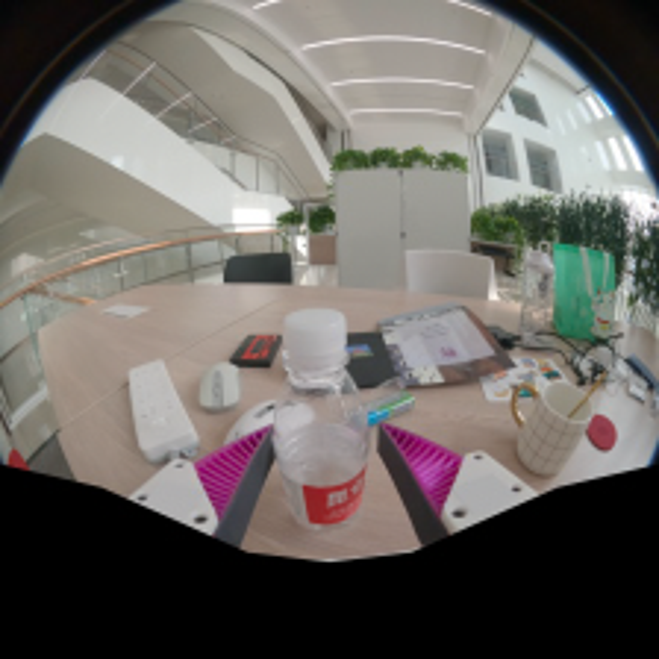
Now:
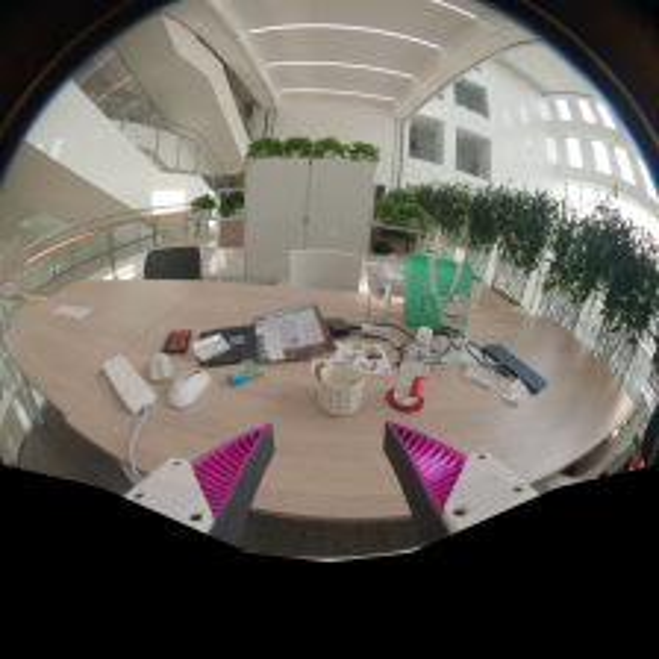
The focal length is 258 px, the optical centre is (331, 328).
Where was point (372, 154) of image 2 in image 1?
[460, 165]
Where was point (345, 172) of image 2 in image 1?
[438, 182]
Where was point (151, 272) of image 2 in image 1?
[231, 276]
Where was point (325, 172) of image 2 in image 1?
[417, 182]
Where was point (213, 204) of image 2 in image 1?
[300, 219]
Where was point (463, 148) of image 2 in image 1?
[534, 161]
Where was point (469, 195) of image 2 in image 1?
[554, 207]
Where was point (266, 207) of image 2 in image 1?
[358, 222]
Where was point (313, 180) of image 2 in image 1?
[406, 193]
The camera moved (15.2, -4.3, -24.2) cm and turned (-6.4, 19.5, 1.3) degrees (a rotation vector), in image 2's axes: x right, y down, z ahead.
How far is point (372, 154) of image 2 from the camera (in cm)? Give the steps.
Same point in image 1: (460, 165)
Lens distortion: too large to triangulate
Depth by eye ≈ 250.6 cm
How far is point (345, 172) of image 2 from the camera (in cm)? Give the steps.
Same point in image 1: (438, 182)
Lens distortion: too large to triangulate
Depth by eye ≈ 255.2 cm
